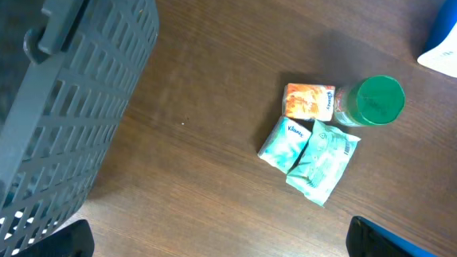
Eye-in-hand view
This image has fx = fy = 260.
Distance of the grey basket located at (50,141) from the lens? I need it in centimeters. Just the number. 20.7
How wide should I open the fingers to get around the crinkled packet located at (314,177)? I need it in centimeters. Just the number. 6.5
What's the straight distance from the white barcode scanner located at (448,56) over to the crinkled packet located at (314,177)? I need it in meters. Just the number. 0.270
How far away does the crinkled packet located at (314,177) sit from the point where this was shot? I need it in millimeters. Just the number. 384
